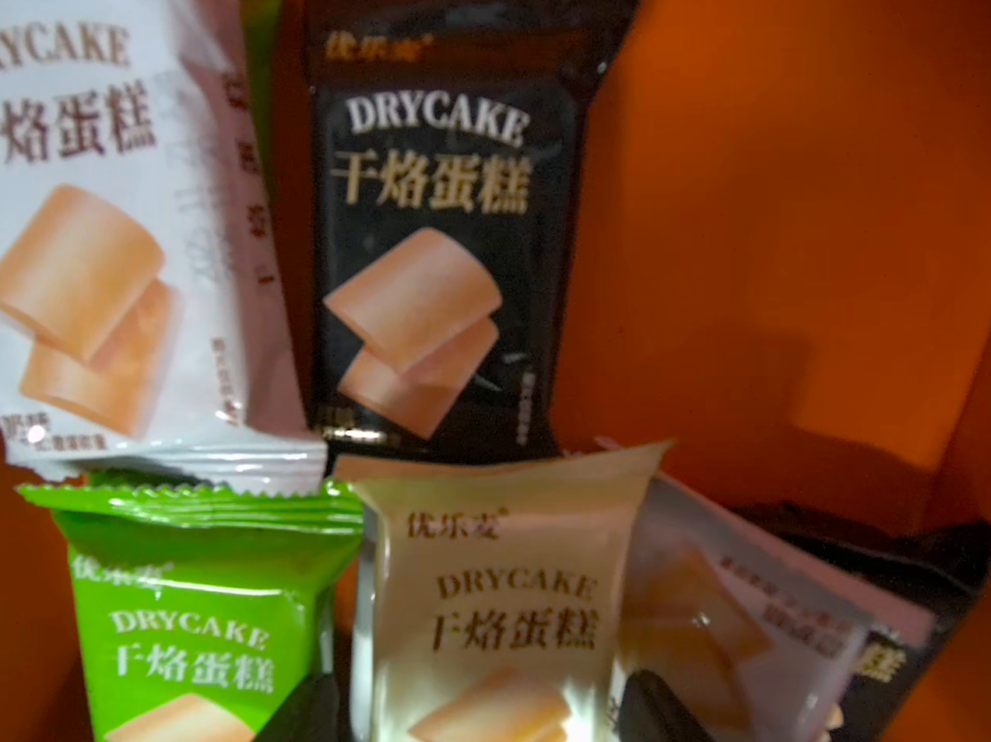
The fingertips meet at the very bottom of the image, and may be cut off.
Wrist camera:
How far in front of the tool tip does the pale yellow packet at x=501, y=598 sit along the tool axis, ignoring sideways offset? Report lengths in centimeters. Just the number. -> 0.7
